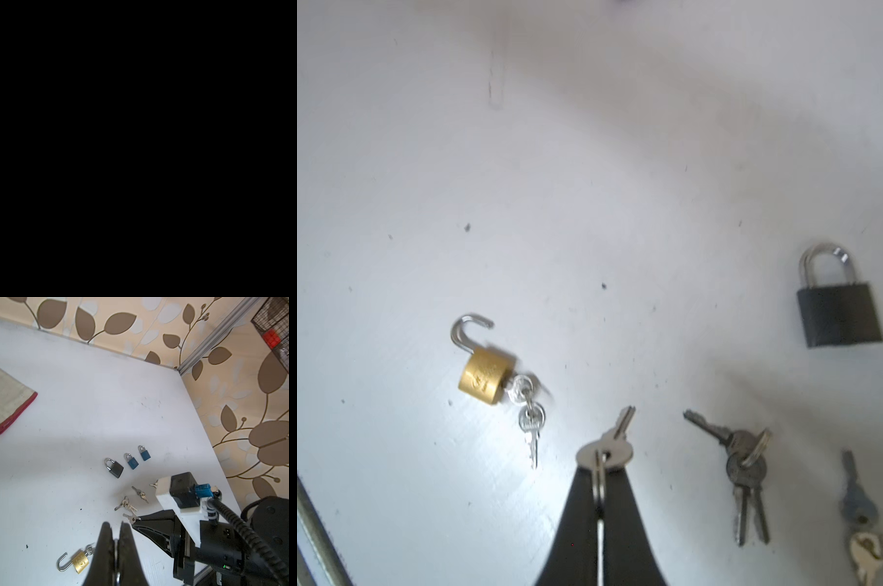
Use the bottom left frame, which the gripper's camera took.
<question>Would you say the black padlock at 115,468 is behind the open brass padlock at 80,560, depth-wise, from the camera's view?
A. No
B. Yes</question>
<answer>B.</answer>
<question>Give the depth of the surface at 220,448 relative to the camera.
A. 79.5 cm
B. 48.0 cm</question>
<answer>A.</answer>
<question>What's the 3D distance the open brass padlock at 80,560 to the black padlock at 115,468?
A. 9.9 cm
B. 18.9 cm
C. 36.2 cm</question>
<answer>B.</answer>
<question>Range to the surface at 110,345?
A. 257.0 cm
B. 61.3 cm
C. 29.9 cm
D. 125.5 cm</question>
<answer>B.</answer>
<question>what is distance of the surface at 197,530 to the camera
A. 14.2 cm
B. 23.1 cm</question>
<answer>B.</answer>
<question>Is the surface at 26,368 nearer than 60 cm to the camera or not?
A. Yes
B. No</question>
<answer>A.</answer>
